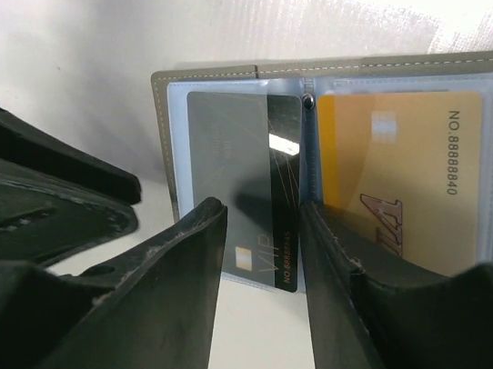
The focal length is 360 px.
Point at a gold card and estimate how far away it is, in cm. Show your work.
Pixel: (401, 153)
Edges: (323, 183), (477, 183)
Span in the image = 477 - 323 = 154 px
True span ≈ 5.1 cm
Depth = focal length · true span / span in the image = 360 · 5.1 / 154 = 11.9 cm
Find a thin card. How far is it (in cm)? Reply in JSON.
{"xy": [246, 136], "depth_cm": 15.3}
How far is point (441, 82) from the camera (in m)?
0.11
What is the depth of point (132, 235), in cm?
23.7
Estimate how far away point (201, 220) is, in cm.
11.2
